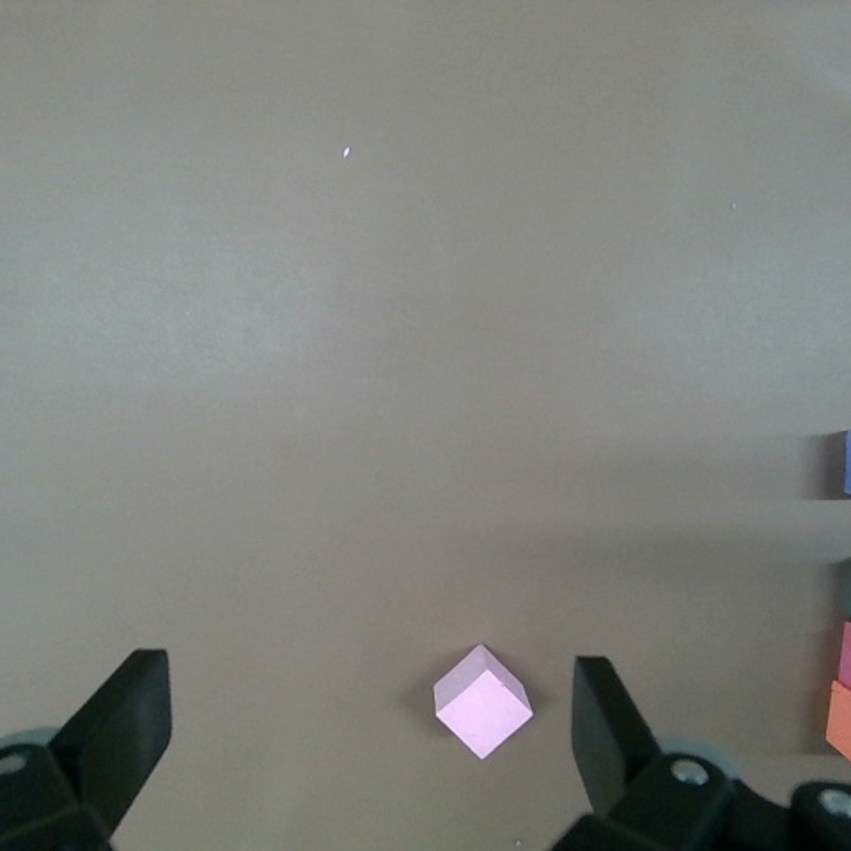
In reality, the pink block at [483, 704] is 7.7 cm wide.
